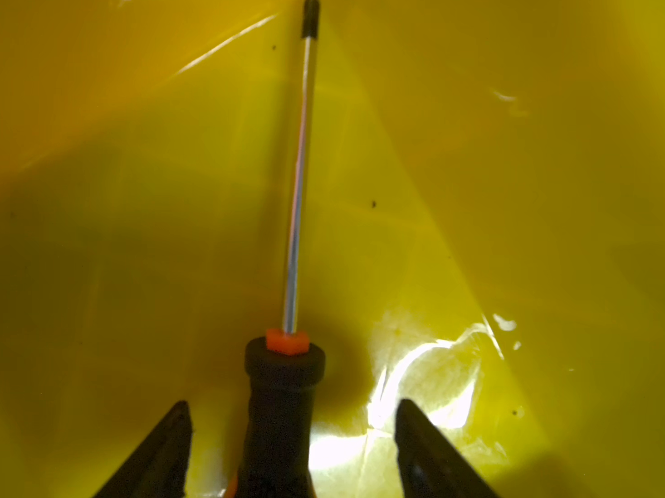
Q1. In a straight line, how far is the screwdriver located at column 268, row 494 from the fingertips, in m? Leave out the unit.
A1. 0.019

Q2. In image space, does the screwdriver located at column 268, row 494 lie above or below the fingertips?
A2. below

